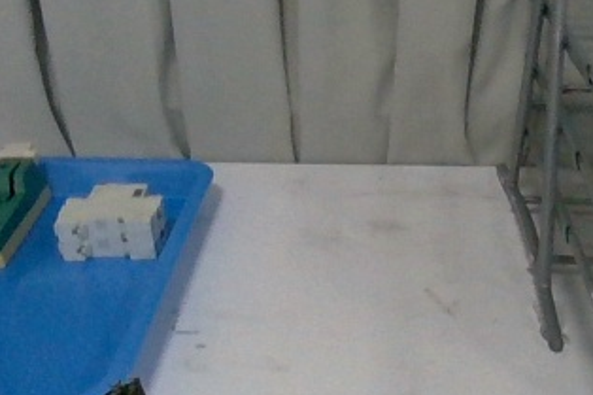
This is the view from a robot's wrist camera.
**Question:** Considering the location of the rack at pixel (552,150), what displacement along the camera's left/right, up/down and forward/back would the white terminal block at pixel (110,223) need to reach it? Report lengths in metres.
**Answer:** 0.337m to the right; 0.052m up; 0.062m back.

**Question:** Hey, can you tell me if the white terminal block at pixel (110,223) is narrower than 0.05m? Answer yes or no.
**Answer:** No.

